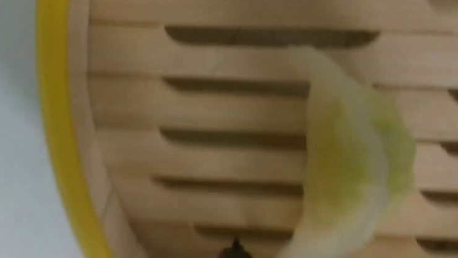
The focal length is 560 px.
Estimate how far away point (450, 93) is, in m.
0.145
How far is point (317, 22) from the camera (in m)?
0.142
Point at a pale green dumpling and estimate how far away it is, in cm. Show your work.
Position in the image: (345, 168)
Edges: (306, 160), (413, 168)
Span in pixels = sqrt((413 - 306)^2 + (168 - 160)^2) = 107 px
True span ≈ 2.8 cm
Distance = focal length * true span / span in pixels = 560 * 2.8 / 107 = 14.7 cm
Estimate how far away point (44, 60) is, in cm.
11.4
